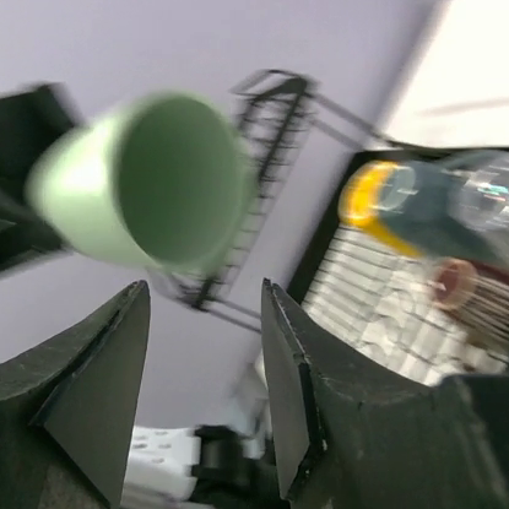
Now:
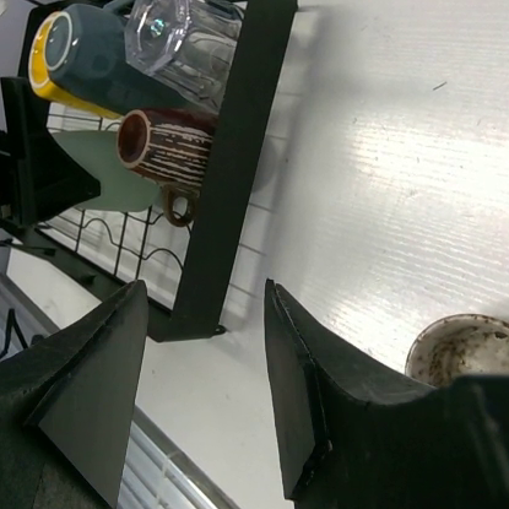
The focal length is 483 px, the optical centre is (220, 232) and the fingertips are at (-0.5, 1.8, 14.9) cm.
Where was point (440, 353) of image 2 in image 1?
out of view
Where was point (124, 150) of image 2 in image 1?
[441, 292]
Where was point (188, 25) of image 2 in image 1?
out of view
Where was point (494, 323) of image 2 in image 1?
out of view
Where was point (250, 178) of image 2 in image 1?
out of view
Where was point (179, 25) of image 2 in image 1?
out of view
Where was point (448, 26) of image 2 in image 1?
out of view
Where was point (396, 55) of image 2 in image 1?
out of view
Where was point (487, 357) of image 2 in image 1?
out of view
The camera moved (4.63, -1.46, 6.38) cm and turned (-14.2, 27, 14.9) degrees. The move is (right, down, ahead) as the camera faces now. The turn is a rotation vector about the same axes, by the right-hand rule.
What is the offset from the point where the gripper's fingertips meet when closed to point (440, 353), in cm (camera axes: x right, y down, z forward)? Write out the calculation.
Match in image 1: out of view, so can't triangulate
Depth ≈ 27.6 cm
Right of the camera ≈ 12.7 cm
Down from the camera ≈ 7.0 cm
From the fingertips = (right, down, depth) - fingertips = (12.7, 7.0, 27.6) - (-0.5, 1.8, 14.9) = (13.2, 5.2, 12.7) cm
Would closing now pinch that exact spot? no
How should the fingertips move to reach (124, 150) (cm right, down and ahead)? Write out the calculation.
Match in image 1: (441, 292)
Lens distortion: small
Corrected for the turn = (441, 292) rotated by (14.2, -27, -14.9) degrees = (194, 145)
Parallax in x = 194 - 124 = 70 px
Pixels from centre = 194 - 220 = -26 px
Depth = (focal length * move right - pixels from centre * move ahead) / parallax = (483 * 4.63 - (-26) * 6.38) / 70 = (2236.29 - (-165.88)) / 70 = 2402.17 / 70 = 34.3 cm
Right of the camera = (x - centre x) * depth / focal length = (124 - 220) * 34.3 / 483 = -6.8 cm
Down from the camera = (y - centre y) * depth / focal length = (150 - 232) * 34.3 / 483 = -5.8 cm
From the fingertips = (right, down, depth) - fingertips = (-6.8, -5.8, 34.3) - (-0.5, 1.8, 14.9) = (-6.3, -7.6, 19.4) cm
Would closing now pinch that exact spot? no
